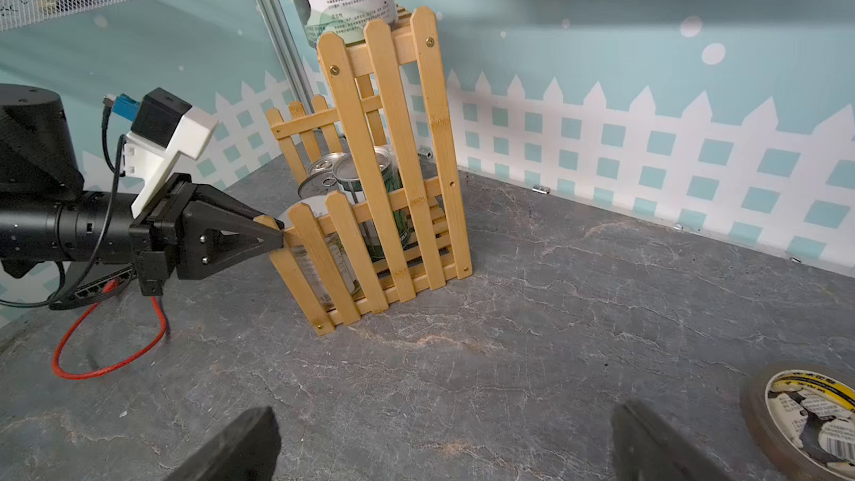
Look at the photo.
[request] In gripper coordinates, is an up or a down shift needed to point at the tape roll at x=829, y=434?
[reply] down
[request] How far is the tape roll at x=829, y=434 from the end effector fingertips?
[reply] approximately 37.3 centimeters
